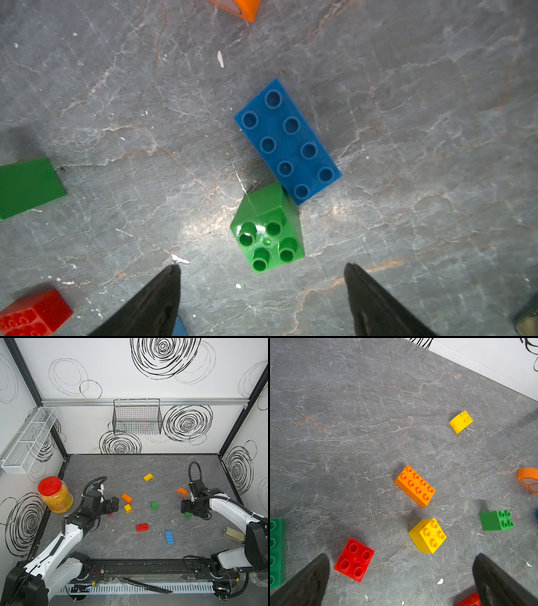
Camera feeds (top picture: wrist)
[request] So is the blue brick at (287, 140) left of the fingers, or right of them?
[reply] Hmm, right.
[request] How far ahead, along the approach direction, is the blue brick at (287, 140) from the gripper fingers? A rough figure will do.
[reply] That'd be 4 centimetres.
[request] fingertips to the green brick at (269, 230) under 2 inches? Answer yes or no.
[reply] yes
